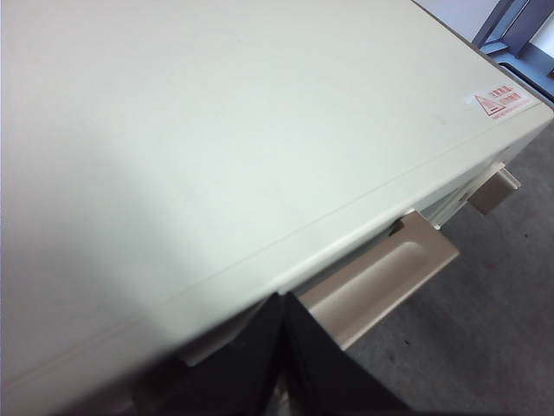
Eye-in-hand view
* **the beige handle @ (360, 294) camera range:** 142 millimeters.
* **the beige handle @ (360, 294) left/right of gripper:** Right.
